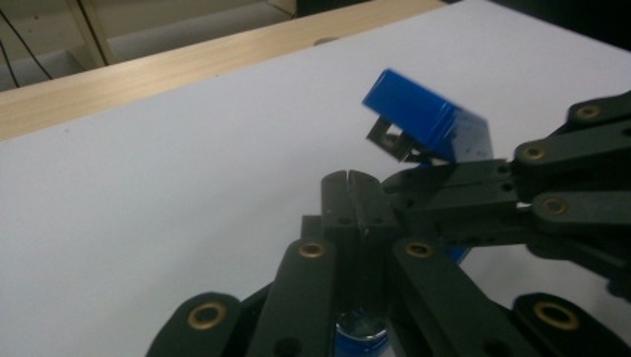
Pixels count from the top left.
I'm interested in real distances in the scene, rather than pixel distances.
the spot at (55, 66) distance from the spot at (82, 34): 0.139 metres
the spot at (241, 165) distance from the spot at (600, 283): 0.200 metres
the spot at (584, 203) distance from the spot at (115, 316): 0.167 metres
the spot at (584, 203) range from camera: 0.080 metres
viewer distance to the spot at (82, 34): 1.073 metres
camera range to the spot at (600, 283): 0.160 metres
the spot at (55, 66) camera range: 1.076 metres
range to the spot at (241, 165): 0.195 metres
